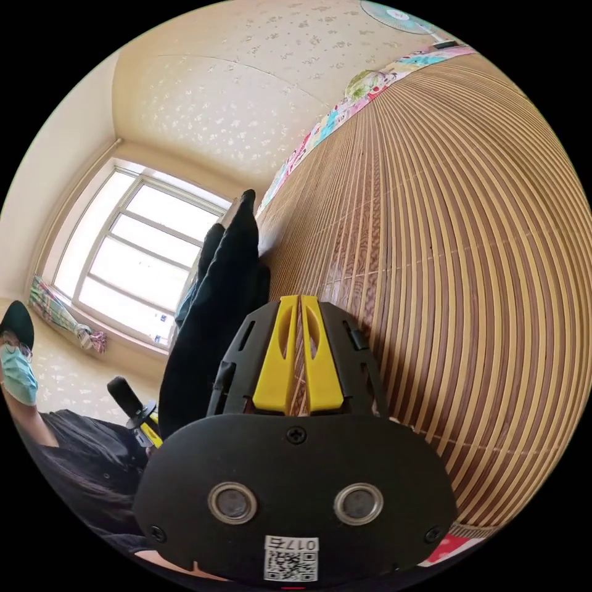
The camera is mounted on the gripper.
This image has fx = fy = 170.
- Pick the farther one: the point at [150, 327] or the point at [222, 175].
A: the point at [150, 327]
B: the point at [222, 175]
- B: the point at [222, 175]
- What's the depth to the point at [212, 177]?
A: 4.51 metres
B: 1.01 metres
C: 2.74 metres
D: 1.66 metres
- D: 1.66 metres
- Distance of the point at [164, 278] from the lens?
A: 1.04 metres
B: 1.60 metres
- B: 1.60 metres
- Measure the straight-line distance from the point at [222, 160] to the point at [168, 330].
A: 0.50 metres
B: 1.00 metres
C: 1.97 metres
D: 0.26 metres
- C: 1.97 metres
